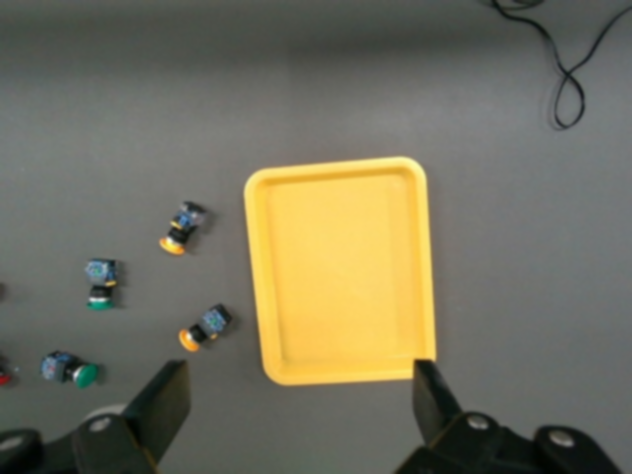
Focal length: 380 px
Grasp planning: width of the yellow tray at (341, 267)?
Something like 26.9 centimeters.
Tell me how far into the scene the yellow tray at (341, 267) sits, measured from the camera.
Close to 59.7 centimeters.
